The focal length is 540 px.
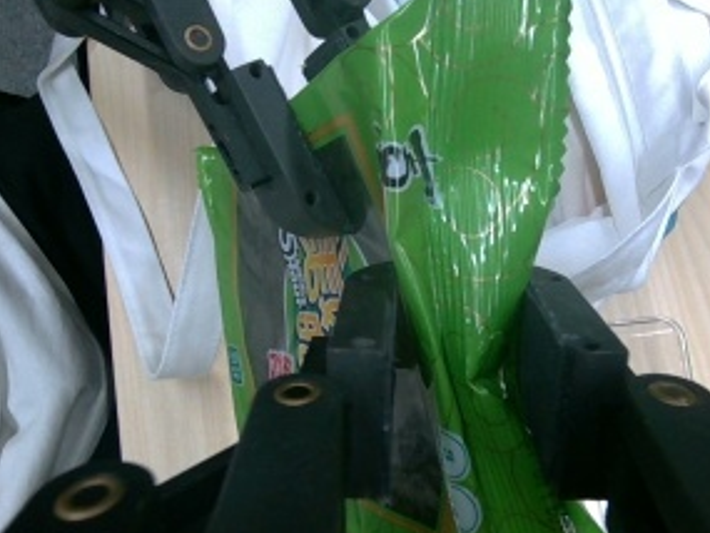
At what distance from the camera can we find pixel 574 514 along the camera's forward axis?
0.260ft

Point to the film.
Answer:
[474,138]

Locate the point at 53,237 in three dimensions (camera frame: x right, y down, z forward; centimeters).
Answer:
(-20.1, -1.9, 38.2)

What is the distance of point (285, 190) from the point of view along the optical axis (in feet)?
0.38

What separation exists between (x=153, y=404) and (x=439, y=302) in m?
0.25

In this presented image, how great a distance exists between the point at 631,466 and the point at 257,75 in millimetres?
95

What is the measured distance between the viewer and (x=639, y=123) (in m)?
0.25

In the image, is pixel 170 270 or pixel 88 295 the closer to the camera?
pixel 170 270

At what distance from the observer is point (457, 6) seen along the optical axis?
0.08 m

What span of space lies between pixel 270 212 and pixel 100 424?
295 mm

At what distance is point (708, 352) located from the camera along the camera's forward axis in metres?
0.30

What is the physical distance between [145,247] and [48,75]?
0.11 meters

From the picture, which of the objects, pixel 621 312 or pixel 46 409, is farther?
pixel 46 409

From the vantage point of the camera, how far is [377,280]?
0.307 ft

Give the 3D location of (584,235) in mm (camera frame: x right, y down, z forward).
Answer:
(107, -15, 243)

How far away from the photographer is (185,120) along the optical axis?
32.5 cm

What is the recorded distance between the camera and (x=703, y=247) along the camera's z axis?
310mm

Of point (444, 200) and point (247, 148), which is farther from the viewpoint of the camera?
point (247, 148)
